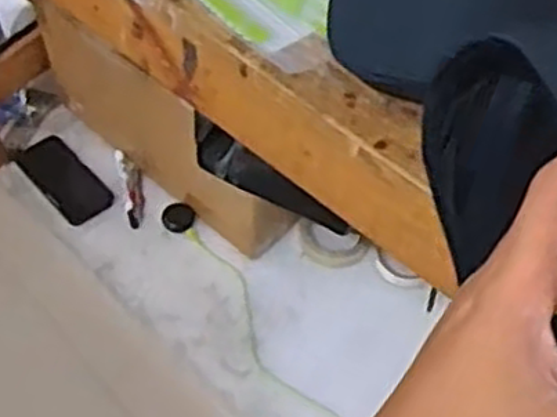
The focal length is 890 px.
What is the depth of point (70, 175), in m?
1.392
